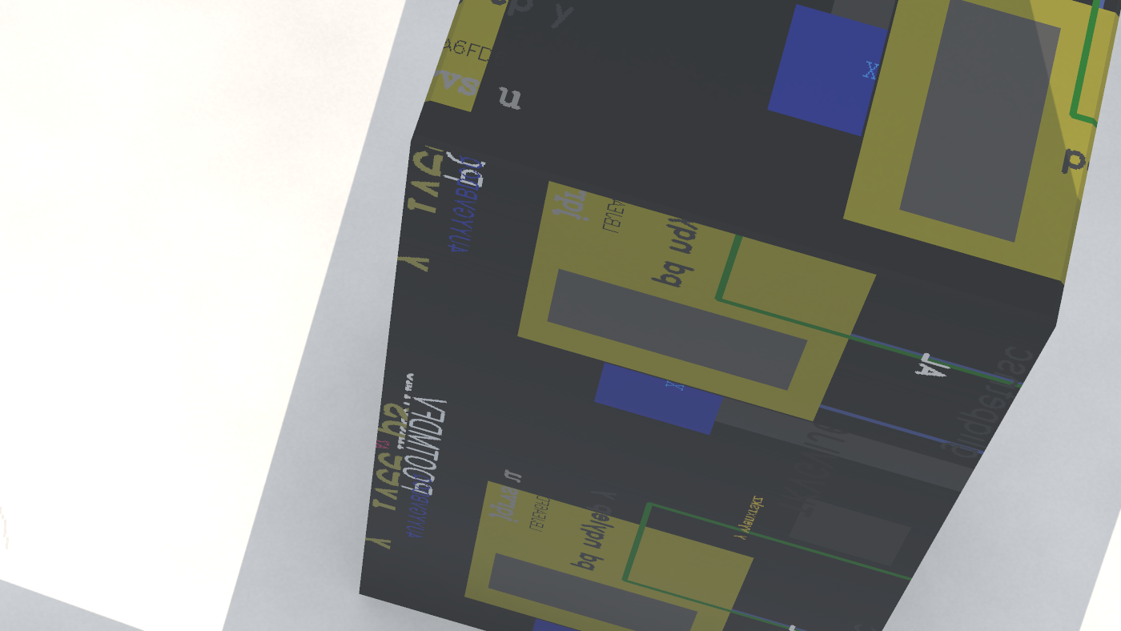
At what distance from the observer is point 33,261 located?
1.815 feet

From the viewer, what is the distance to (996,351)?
389mm

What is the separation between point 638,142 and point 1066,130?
0.061 m

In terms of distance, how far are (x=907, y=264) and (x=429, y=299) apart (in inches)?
3.06

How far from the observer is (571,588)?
1.636 ft

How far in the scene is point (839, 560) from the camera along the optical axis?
1.508ft

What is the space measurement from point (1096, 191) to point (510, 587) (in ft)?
0.542

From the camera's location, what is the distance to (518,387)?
0.437m

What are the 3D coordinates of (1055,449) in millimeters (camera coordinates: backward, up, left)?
(-558, -27, -99)

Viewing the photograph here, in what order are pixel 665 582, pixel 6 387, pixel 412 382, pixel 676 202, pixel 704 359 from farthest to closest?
pixel 6 387 > pixel 665 582 > pixel 412 382 > pixel 704 359 > pixel 676 202

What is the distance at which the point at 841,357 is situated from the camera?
40.2 cm

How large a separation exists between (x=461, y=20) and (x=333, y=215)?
178 mm

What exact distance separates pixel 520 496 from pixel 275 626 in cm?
7.5

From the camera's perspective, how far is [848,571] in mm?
462

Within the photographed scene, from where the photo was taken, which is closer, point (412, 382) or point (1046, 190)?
point (1046, 190)

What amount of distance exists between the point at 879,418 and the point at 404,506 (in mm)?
106

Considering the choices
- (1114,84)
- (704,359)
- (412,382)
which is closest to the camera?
(704,359)

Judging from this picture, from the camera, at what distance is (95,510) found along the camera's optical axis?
0.530 m

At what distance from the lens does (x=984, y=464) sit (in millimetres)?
555

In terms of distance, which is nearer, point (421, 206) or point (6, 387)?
point (421, 206)

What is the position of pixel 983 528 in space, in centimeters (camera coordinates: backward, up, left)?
(-54.8, -4.2, -8.3)

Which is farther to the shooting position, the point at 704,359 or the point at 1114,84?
the point at 1114,84

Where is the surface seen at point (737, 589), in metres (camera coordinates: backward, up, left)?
(-0.480, -0.047, -0.031)
